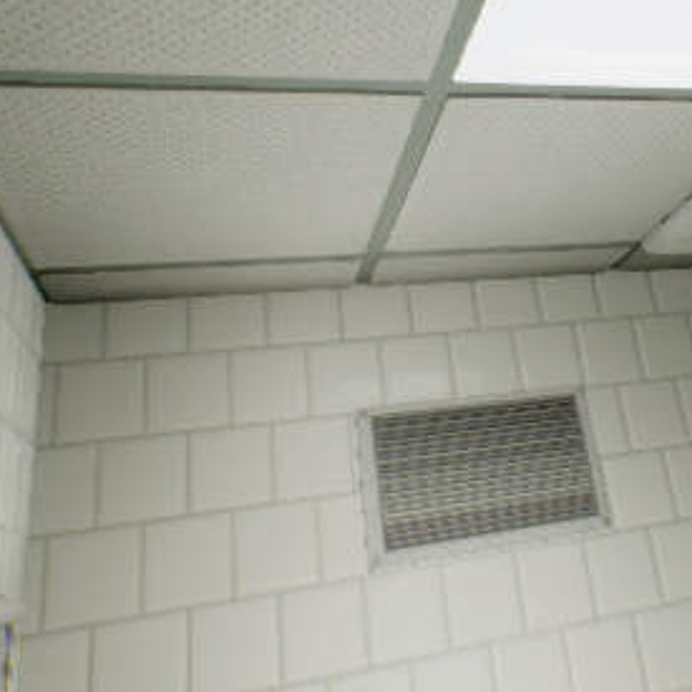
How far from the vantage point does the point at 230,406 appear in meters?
2.81

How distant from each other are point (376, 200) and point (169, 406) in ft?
3.28

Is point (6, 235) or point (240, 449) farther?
point (240, 449)

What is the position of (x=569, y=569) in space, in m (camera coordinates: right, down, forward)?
(0.77, 0.73, 2.78)

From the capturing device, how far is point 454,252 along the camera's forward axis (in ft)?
9.01

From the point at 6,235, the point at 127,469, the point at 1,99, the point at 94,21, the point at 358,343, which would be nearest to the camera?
the point at 94,21

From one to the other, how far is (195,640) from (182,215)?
123 cm

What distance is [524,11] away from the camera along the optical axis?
4.79 feet

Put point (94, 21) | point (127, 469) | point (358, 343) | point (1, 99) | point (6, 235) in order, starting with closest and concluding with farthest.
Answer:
point (94, 21) < point (1, 99) < point (6, 235) < point (127, 469) < point (358, 343)

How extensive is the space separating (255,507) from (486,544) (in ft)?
2.45

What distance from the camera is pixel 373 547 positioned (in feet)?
8.95

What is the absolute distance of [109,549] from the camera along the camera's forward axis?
267 cm

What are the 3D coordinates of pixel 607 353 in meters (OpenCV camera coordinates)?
(1.00, 0.03, 3.00)

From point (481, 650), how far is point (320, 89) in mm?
1840

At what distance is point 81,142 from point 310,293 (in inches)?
47.4

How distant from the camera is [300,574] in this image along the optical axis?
270 cm

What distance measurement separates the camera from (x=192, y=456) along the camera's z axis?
2.76 meters

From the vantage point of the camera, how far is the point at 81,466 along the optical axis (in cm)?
272

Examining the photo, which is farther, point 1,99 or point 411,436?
point 411,436

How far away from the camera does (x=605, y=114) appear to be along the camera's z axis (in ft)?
6.14

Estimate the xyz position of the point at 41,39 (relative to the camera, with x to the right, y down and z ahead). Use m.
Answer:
(-0.53, -0.56, 1.50)

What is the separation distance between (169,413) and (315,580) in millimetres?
686
